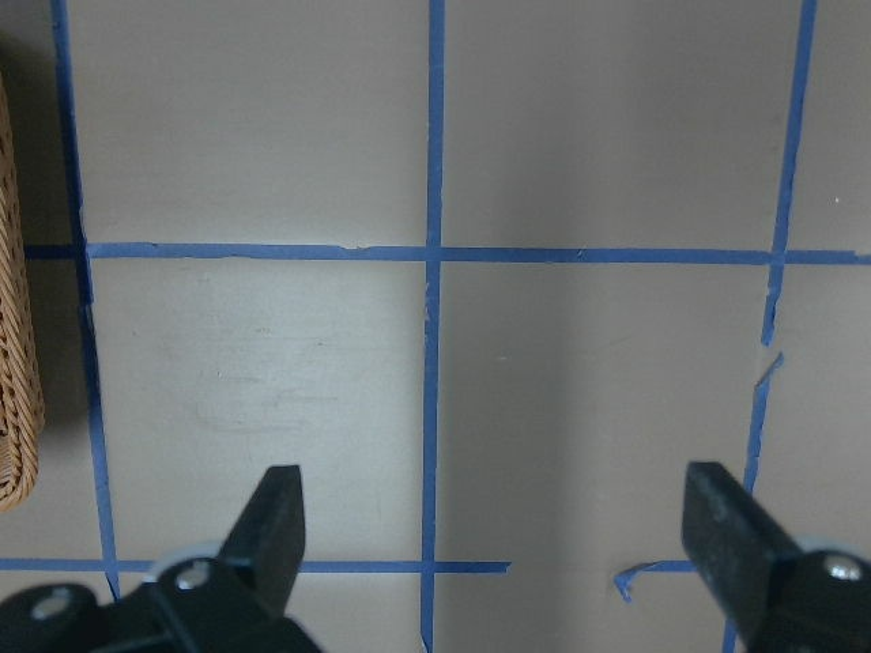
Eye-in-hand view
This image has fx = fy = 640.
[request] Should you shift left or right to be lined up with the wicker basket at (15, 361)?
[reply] left
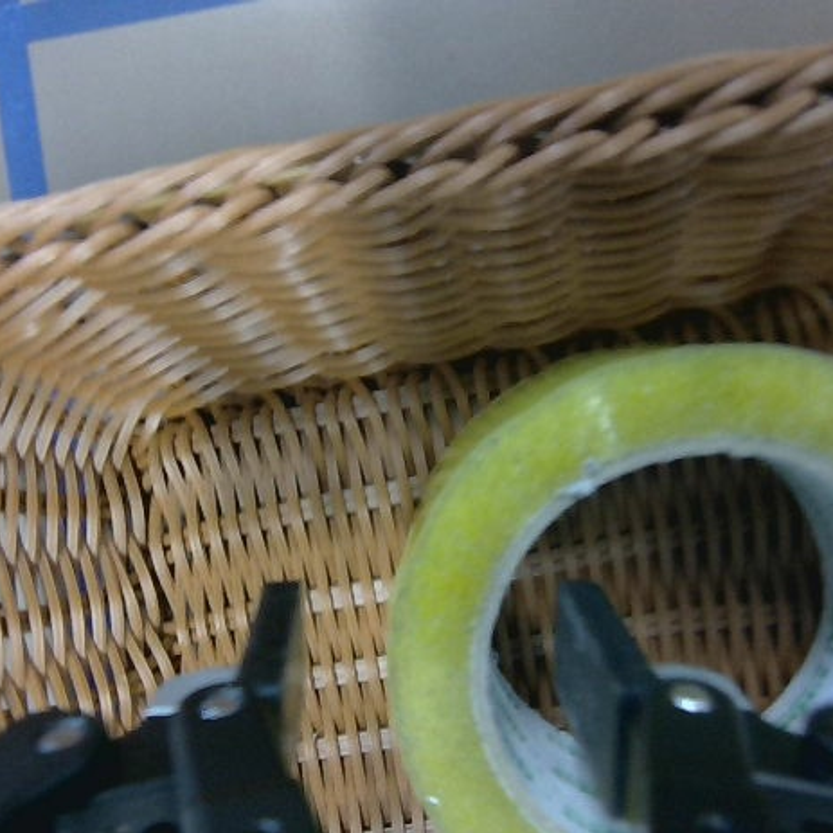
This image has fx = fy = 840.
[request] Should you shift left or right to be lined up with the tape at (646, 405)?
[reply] right
